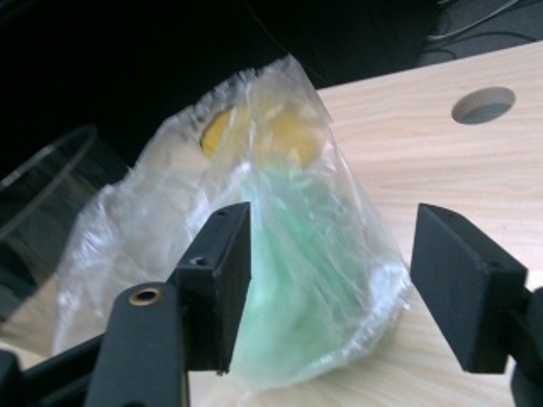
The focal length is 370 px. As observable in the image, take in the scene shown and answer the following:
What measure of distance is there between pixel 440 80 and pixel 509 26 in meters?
1.473

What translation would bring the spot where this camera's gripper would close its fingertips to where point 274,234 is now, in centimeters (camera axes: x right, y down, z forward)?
(-1.5, 0.8, 5.3)

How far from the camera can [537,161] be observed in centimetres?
23.7

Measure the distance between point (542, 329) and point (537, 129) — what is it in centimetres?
25.5

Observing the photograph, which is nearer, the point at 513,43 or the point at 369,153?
the point at 369,153

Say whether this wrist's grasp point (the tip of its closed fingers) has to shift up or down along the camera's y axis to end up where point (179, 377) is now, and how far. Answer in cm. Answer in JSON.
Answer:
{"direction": "down", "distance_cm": 1.8}

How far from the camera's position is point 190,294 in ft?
0.250

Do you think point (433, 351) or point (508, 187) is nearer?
point (433, 351)

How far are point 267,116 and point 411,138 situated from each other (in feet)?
0.622

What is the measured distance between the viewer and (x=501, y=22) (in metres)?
1.478

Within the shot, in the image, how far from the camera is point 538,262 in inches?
7.66

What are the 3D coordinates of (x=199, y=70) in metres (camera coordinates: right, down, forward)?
(-0.253, -0.473, 1.326)

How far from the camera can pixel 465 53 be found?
4.836 ft

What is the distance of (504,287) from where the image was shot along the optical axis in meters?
0.069

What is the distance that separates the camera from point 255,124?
185mm

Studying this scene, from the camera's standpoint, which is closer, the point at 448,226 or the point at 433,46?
the point at 448,226

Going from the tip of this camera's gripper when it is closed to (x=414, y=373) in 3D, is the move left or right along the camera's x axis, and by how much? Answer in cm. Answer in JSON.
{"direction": "right", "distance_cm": 6.1}

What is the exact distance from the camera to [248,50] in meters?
1.457

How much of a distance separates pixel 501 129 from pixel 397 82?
6.16 inches

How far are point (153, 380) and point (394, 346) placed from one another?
0.191m

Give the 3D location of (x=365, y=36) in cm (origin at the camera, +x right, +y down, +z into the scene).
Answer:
(37.7, -66.8, 144.5)

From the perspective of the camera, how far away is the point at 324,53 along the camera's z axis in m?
1.483

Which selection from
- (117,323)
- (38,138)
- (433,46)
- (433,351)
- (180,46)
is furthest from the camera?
(433,46)

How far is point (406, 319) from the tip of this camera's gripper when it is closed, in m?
0.140

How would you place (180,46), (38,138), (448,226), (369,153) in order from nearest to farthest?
1. (448,226)
2. (369,153)
3. (38,138)
4. (180,46)

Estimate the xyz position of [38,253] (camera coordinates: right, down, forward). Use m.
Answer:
(-0.141, 0.030, 0.233)

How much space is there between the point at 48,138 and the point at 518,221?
1129 mm
